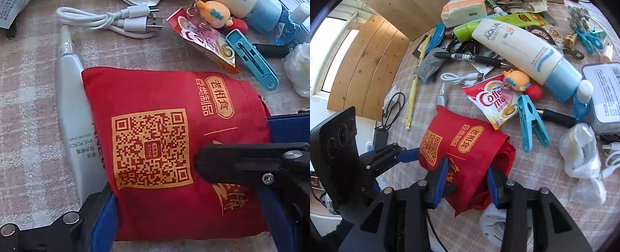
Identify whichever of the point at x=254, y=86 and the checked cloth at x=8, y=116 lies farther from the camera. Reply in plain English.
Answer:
Measured from the camera, the farther of the point at x=254, y=86 and the checked cloth at x=8, y=116 is the point at x=254, y=86.
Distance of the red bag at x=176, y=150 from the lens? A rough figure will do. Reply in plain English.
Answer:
The distance from the camera to the red bag at x=176, y=150 comes out to 4 inches.
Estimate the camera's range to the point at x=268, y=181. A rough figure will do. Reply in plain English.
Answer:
Looking through the camera, the point at x=268, y=181 is about 3 inches away.
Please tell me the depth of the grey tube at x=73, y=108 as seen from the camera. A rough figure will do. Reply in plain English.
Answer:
Relative to the camera, the grey tube at x=73, y=108 sits at a depth of 5 inches.
